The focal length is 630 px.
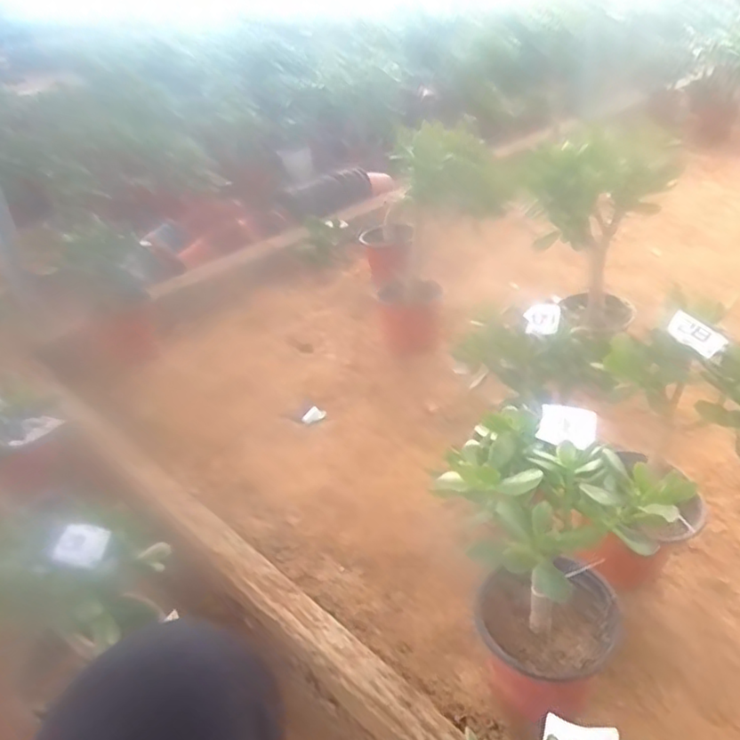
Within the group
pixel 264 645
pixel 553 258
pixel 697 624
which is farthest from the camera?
pixel 553 258

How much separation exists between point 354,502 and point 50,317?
104.4 cm

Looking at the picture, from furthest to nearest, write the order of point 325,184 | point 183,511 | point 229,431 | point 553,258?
point 325,184 > point 553,258 > point 229,431 > point 183,511

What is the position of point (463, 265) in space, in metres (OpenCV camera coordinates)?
(0.250, -0.279, 1.677)

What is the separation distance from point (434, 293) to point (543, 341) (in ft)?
2.449

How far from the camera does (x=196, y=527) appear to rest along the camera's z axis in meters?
1.064

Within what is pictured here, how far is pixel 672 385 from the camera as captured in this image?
780 mm

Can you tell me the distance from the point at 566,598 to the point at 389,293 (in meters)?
1.193

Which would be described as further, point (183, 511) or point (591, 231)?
point (591, 231)

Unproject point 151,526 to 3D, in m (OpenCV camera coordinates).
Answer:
(-0.277, 0.199, 0.799)

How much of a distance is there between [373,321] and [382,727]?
119.6 centimetres

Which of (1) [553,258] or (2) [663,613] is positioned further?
(1) [553,258]

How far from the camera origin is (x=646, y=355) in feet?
2.587

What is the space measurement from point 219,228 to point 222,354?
0.846 meters

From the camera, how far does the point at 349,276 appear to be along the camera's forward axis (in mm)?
2050

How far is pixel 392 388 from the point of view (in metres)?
1.543

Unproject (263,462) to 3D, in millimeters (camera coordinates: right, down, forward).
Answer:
(-222, 194, 1312)

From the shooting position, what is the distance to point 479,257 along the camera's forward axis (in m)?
1.687

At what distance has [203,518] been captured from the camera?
1115 millimetres

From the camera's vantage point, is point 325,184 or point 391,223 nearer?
point 391,223

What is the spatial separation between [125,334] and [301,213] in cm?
113.5

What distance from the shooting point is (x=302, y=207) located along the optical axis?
2613 millimetres

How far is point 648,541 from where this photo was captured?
0.813 m
